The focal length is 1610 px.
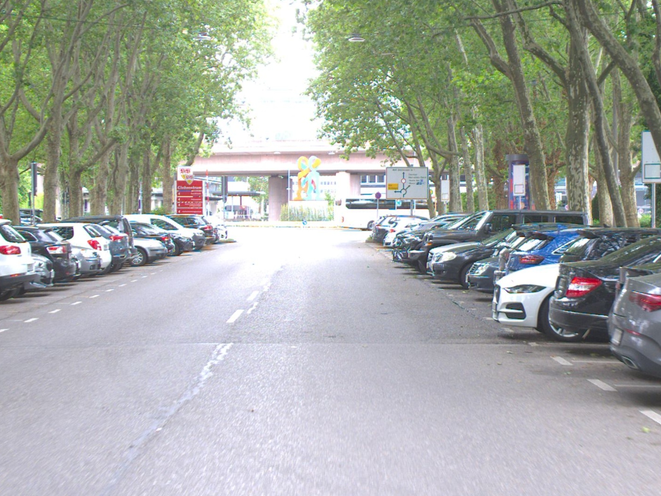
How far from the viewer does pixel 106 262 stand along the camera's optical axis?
134 ft

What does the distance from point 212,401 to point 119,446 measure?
8.59ft

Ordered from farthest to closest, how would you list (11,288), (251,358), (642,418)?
(11,288) → (251,358) → (642,418)

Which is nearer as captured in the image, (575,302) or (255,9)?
(575,302)

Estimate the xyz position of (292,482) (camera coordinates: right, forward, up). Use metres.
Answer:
(-0.21, 9.21, -1.33)

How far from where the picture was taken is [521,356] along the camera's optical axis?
59.0 ft

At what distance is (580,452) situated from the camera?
1062cm

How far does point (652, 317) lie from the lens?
12915mm

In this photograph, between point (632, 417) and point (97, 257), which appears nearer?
point (632, 417)

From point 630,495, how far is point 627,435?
251cm

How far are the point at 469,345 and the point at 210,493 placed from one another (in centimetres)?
1098

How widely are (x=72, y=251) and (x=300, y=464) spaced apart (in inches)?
1026

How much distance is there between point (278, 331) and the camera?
21826mm

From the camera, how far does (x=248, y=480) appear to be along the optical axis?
931 centimetres

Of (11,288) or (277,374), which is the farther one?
(11,288)

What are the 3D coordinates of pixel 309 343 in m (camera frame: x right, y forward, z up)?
(-0.26, 19.69, -1.16)

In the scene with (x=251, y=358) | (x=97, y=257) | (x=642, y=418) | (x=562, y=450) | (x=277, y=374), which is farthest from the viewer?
(x=97, y=257)

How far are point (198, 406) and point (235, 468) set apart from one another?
326 cm

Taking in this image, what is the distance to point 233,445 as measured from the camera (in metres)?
10.7

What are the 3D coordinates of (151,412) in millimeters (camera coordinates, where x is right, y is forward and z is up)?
(-1406, 12664, -1282)

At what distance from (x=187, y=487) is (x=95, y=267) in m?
30.1

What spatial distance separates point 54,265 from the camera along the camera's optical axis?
99.7 ft

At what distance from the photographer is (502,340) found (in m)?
20.1
